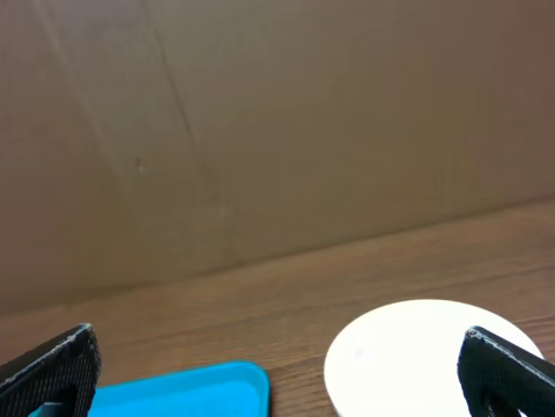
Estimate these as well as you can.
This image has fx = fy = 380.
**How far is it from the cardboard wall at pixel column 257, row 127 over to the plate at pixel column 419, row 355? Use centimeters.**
38.4

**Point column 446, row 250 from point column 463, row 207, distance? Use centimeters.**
10.9

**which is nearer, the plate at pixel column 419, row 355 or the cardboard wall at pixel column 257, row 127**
plate

